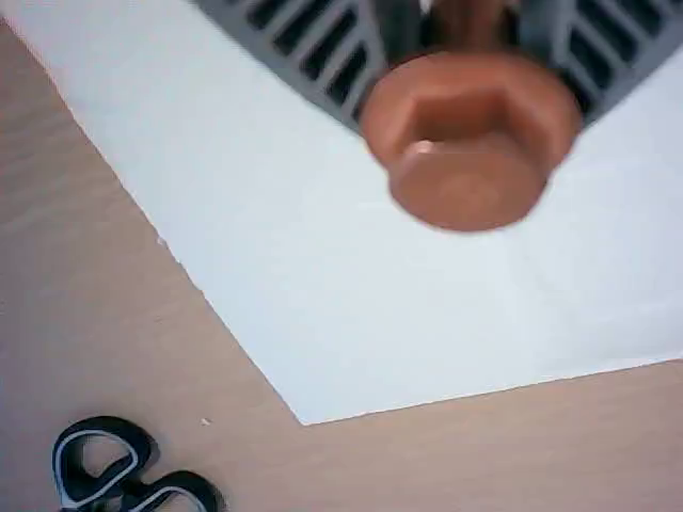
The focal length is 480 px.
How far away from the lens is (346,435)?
8.06 inches

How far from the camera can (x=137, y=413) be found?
0.663ft

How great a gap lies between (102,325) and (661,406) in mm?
217

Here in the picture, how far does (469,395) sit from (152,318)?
0.423 feet

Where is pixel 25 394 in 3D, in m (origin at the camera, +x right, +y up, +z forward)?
(-0.126, -0.060, 0.201)

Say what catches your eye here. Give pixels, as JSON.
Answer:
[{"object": "bolt", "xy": [471, 139]}]

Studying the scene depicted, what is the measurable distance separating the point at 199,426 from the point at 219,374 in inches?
0.99

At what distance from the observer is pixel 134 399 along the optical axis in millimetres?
201

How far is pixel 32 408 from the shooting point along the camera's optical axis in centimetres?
20.3

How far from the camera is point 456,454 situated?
0.671 feet

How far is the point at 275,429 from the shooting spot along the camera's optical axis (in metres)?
0.20

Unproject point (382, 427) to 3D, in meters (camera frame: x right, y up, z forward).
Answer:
(0.022, -0.074, 0.202)

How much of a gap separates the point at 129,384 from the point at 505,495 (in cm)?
16.5

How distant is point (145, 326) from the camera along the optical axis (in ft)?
0.63

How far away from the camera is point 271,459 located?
0.679ft
